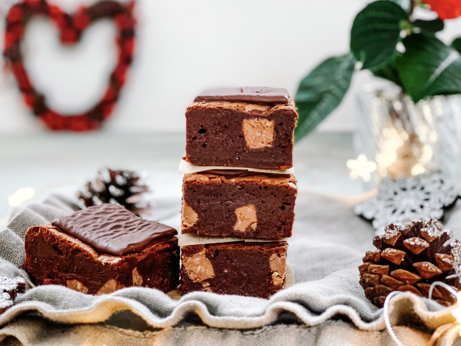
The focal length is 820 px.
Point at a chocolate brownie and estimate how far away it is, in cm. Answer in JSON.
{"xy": [102, 252], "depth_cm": 40.8}
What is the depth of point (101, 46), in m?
0.73
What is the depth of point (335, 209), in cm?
54.9
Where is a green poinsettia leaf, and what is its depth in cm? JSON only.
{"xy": [322, 92], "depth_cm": 56.2}
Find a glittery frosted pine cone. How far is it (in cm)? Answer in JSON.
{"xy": [116, 191], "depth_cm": 53.2}
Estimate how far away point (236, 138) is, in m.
0.41
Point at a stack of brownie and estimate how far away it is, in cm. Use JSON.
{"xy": [239, 191], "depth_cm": 41.1}
